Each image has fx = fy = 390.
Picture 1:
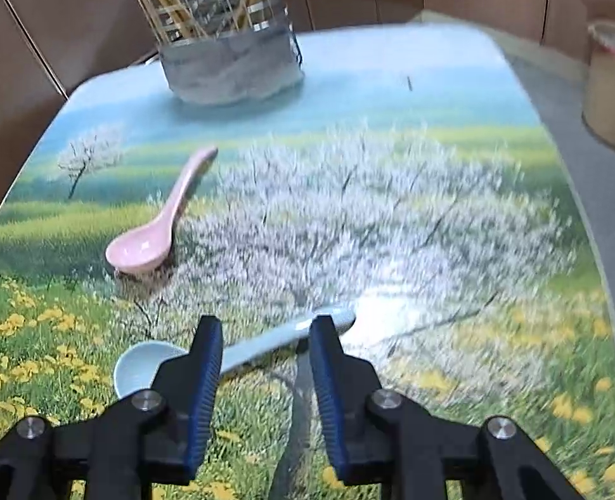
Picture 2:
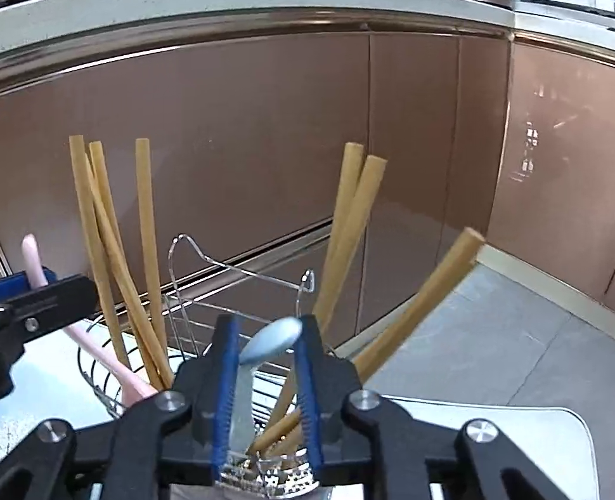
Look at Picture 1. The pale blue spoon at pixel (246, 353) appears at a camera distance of twenty-two centimetres.
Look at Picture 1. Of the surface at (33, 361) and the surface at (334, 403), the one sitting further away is the surface at (33, 361).
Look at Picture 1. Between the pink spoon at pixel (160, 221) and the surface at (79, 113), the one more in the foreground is the pink spoon at pixel (160, 221).
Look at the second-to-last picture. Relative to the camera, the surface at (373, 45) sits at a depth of thirty-nine centimetres.
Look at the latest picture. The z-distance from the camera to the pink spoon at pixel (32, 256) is fifteen centimetres.
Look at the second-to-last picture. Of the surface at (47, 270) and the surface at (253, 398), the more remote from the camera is the surface at (47, 270).
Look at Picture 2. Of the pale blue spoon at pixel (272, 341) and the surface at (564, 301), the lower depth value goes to the pale blue spoon at pixel (272, 341).
